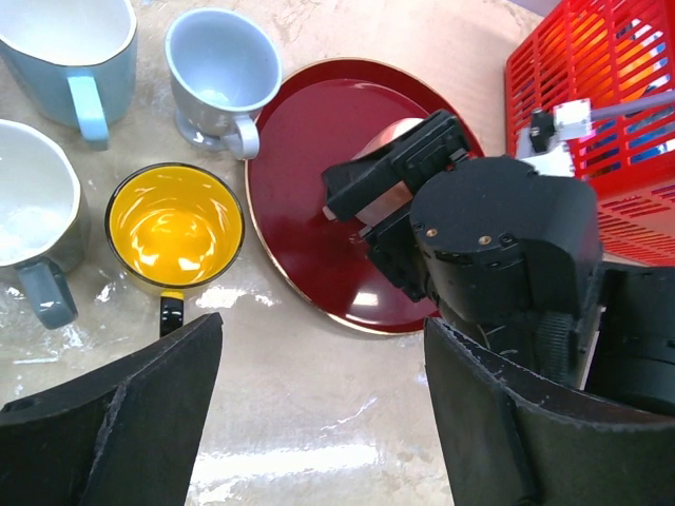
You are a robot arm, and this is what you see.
Question: For this image, determine the depth of the yellow mug seen at x=174, y=227. [millimeters]
Answer: 330

Question: How far is the pale mug seen at x=32, y=221 from the plate seen at x=306, y=158 (millimeters)?
Answer: 240

Question: How much more remote from the camera is point x=71, y=52 than point x=130, y=449 (millimeters)?
Answer: 179

Question: How far back from point x=132, y=391 is the small grey mug seen at x=222, y=69 along the optical axis (millimeters)?
Answer: 265

Question: How much farther from the viewer is the plate seen at x=306, y=158 than the blue mug seen at x=75, y=47 (millimeters)?
Answer: 158

Question: How far from the small grey mug seen at x=222, y=69 is point x=214, y=269 (millimeters)?
Answer: 175

Question: Who's farther from the camera here, point x=499, y=336 or point x=110, y=100?
Answer: point x=110, y=100

